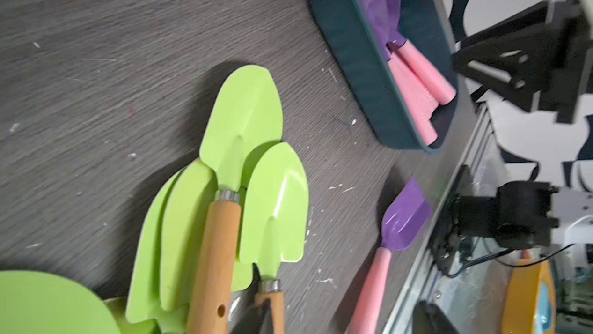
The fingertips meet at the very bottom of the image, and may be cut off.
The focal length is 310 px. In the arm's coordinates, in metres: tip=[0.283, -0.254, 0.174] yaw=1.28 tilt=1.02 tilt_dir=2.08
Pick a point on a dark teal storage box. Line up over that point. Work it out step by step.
Dark teal storage box: pixel (336, 9)
Spot straight below the gripper: (164, 269)
Gap right in the picture ~ 0.123 m
Gap up in the picture ~ 0.206 m
Picture right, in the arm's axes = (cos(yaw), sin(yaw)) = (cos(1.28), sin(1.28)) = (0.287, 0.958)
Picture up, in the arm's axes = (-sin(yaw), cos(yaw)) = (-0.958, 0.287)
Move = gap right * picture right + gap up * picture up = 0.123 * (0.287, 0.958) + 0.206 * (-0.958, 0.287) = (-0.162, 0.177) m
Goal = tip + move = (0.283, -0.254) + (-0.162, 0.177) = (0.121, -0.077) m
Length of the move = sqrt((-0.162)**2 + 0.177**2) = 0.240 m
Lined up already (within 0.02 m)? 0.240 >= 0.02, so no
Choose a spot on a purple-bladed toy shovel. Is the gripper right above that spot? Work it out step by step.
Purple-bladed toy shovel: pixel (408, 212)
Spot straight below the gripper: (164, 269)
Gap right in the picture ~ 0.299 m
Gap up in the picture ~ 0.029 m
Picture right, in the arm's axes = (cos(yaw), sin(yaw)) = (cos(1.28), sin(1.28)) = (0.287, 0.958)
Picture up, in the arm's axes = (-sin(yaw), cos(yaw)) = (-0.958, 0.287)
Move = gap right * picture right + gap up * picture up = 0.299 * (0.287, 0.958) + 0.029 * (-0.958, 0.287) = (0.058, 0.295) m
Goal = tip + move = (0.283, -0.254) + (0.058, 0.295) = (0.341, 0.041) m
Length of the move = sqrt(0.058**2 + 0.295**2) = 0.301 m
Lined up (within 0.02 m)? 0.301 >= 0.02, so no
